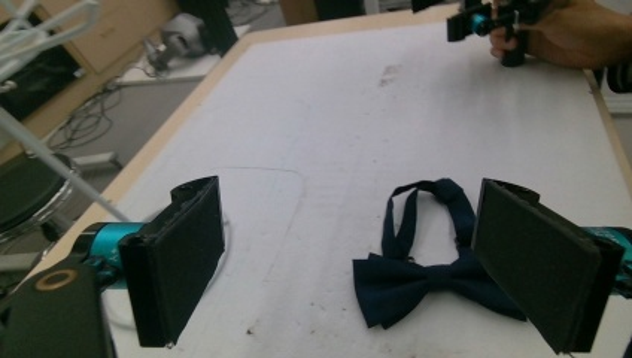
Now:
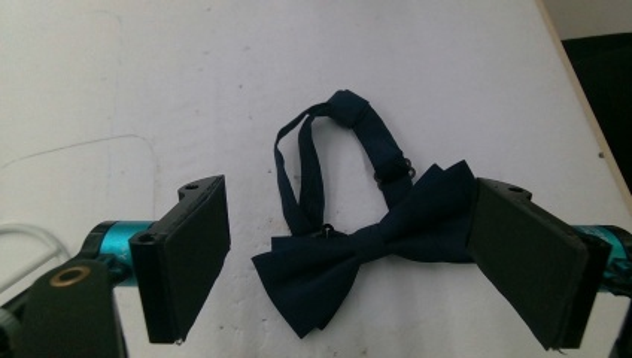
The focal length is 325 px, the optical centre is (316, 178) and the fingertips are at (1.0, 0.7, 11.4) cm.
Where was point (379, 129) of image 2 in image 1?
[466, 207]
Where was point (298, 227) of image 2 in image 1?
[389, 252]
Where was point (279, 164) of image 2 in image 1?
[389, 209]
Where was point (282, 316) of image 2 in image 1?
[360, 310]
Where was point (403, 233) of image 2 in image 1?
[467, 275]
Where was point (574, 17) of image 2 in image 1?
out of view
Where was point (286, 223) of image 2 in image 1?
[381, 249]
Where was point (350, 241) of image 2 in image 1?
[425, 269]
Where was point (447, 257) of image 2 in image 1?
[500, 307]
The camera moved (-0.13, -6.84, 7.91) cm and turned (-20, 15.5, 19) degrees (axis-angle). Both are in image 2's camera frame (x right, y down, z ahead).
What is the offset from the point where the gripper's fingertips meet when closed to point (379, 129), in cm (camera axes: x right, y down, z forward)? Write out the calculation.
Same point in image 1: (466, 207)
Lens distortion: small
Corrected for the turn = (466, 207) rotated by (20, -15.5, -19) degrees = (357, 60)
Parallax in y = 60 - 129 = -69 px
Pixels from centre = 60 - 178 = -118 px
Depth = (focal length × move down - pixels from centre × move ahead) / parallax = (325 × (-6.84) - (-118) × 7.91) / (-69) = (-2223 - (-933.38)) / (-69) = -1289.62 / (-69) = 18.7 cm
Right of the camera = (x - centre x) × depth / focal length = (379 - 316) × 18.7 / 325 = 3.6 cm
Down from the camera = (y - centre y) × depth / focal length = (129 - 178) × 18.7 / 325 = -2.8 cm
Offset = (right, down, depth) - fingertips = (3.6, -2.8, 18.7) - (1.0, 0.7, 11.4) = (2.6, -3.5, 7.3) cm
Between the fingers? no
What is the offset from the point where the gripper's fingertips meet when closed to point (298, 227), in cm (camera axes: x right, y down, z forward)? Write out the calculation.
Same point in image 1: (389, 252)
Lens distortion: small
Corrected for the turn = (389, 252) rotated by (20, -15.5, -19) degrees = (301, 126)
Parallax in y = 126 - 227 = -101 px
Pixels from centre = 126 - 178 = -52 px
Depth = (focal length × move down - pixels from centre × move ahead) / parallax = (325 × (-6.84) - (-52) × 7.91) / (-101) = (-2223 - (-411.32)) / (-101) = -1811.68 / (-101) = 17.9 cm
Right of the camera = (x - centre x) × depth / focal length = (298 - 316) × 17.9 / 325 = -1.0 cm
Down from the camera = (y - centre y) × depth / focal length = (227 - 178) × 17.9 / 325 = 2.7 cm
Offset = (right, down, depth) - fingertips = (-1.0, 2.7, 17.9) - (1.0, 0.7, 11.4) = (-2.0, 2.0, 6.5) cm
Between the fingers? no
